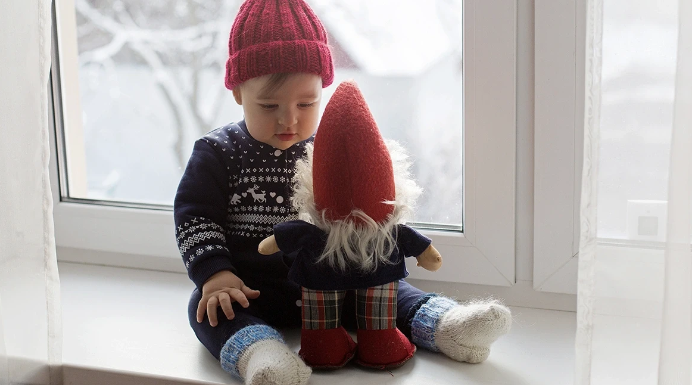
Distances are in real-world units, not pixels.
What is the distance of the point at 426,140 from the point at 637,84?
0.48 meters

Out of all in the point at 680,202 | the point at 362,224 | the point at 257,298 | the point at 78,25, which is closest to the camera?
the point at 680,202

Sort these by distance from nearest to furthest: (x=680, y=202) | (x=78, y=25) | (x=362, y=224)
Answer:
(x=680, y=202), (x=362, y=224), (x=78, y=25)

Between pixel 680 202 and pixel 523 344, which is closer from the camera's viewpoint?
pixel 680 202

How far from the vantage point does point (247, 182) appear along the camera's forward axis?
0.96 m

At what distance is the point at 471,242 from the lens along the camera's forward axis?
1.04 metres

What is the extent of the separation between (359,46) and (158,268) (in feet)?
1.78

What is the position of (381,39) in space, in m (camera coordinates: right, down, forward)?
(0.06, -0.25, 1.09)

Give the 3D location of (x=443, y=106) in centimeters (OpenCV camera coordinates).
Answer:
(15, -13, 107)

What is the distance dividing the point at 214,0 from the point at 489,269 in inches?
25.5

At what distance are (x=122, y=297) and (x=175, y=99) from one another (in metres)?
0.36

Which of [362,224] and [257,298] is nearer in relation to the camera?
[362,224]

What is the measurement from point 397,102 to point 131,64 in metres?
0.51

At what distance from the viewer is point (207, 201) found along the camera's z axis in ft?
3.11

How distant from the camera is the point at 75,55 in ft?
4.22

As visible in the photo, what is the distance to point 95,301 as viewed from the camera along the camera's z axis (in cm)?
112

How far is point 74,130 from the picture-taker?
131cm

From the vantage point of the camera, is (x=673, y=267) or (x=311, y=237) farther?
(x=311, y=237)

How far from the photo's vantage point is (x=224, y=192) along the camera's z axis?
97cm

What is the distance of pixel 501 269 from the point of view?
1.03 m

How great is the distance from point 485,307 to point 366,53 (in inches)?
18.7

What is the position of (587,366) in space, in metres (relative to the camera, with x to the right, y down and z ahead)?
(0.24, 0.17, 0.67)

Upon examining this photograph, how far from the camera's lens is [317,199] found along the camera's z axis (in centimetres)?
81
